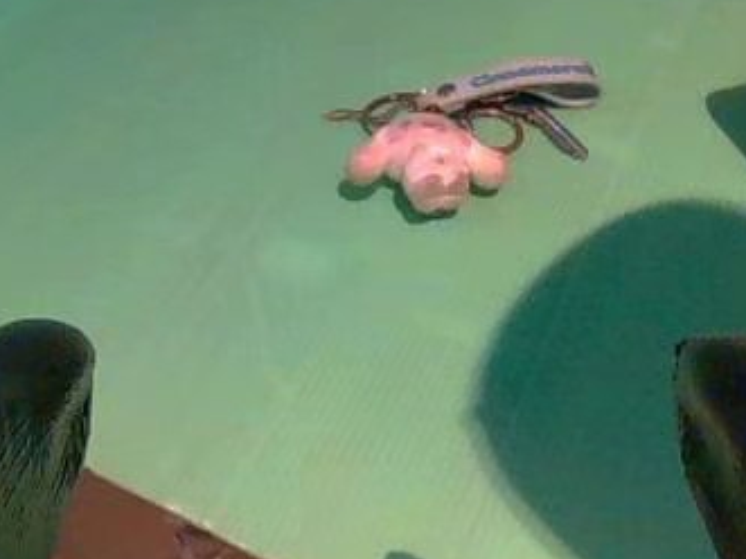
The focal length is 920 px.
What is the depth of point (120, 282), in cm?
30.4
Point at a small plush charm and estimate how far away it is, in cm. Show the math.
Position in the image: (422, 149)
Opposite edges: (371, 138), (491, 188)
Size in pixels = sqrt((491 - 371)**2 + (188 - 138)**2) = 130 px
True size ~ 4.5 cm
Depth = focal length * true size / size in pixels = 920 * 4.5 / 130 = 31.8 cm
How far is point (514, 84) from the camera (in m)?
0.336
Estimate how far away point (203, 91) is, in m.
0.356
